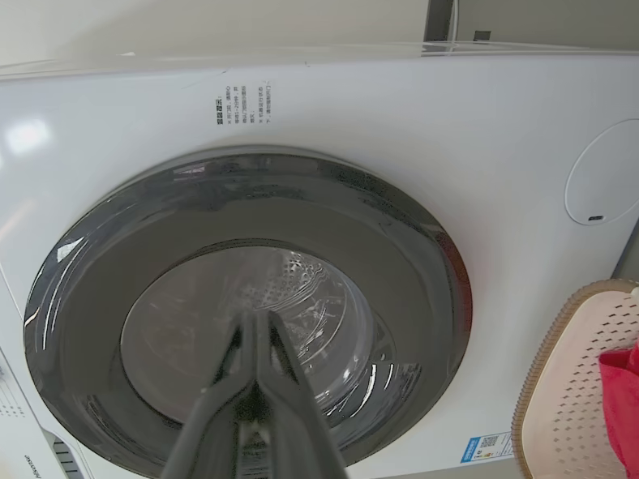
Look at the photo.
depth check: the basket located at (568, 417) vs the surface at (165, 256), which is farther
Looks like the basket located at (568, 417).
